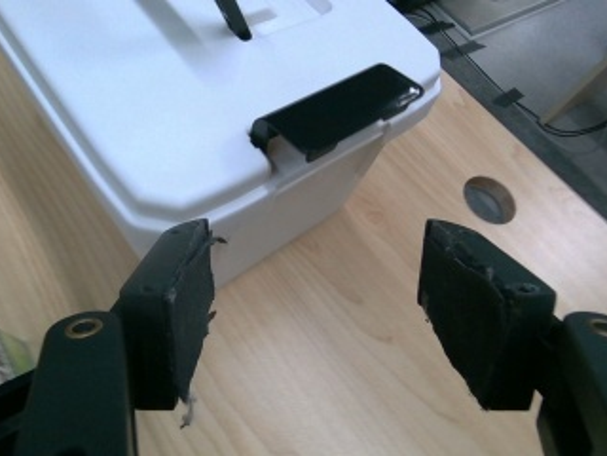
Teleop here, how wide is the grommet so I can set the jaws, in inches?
1.9 inches wide.
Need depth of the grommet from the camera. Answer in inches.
Close to 14.2 inches.
